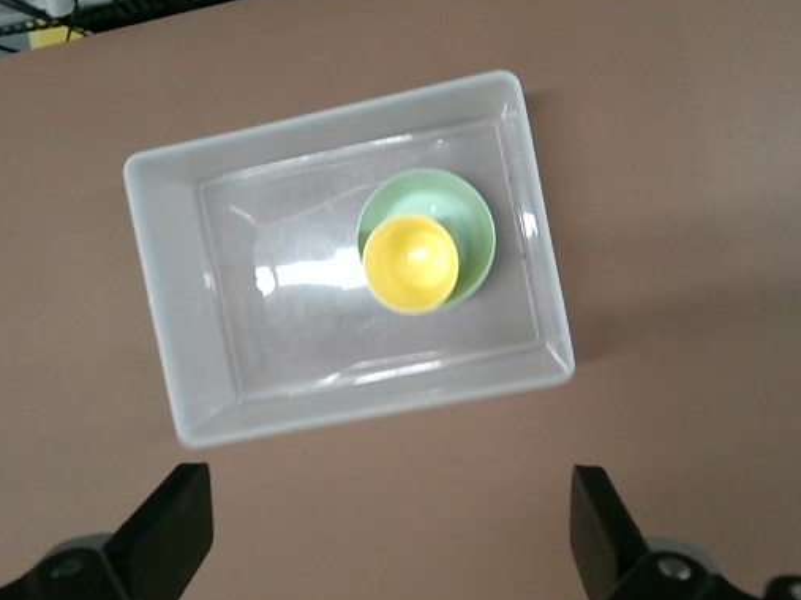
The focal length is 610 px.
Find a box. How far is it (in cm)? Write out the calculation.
Position in the image: (171, 297)
Edges: (149, 303), (547, 223)
Apparent size = √((547 - 149)² + (303 - 223)²) = 406 px
Actual size ≈ 32.0 cm
Distance from the camera = focal length × actual size / apparent size = 610 × 32.0 / 406 = 48.1 cm
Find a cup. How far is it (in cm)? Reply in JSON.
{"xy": [411, 267], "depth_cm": 48.7}
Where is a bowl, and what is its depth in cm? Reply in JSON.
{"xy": [465, 209], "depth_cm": 54.5}
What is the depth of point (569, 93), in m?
0.553
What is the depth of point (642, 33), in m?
0.546
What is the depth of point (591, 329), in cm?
55.7
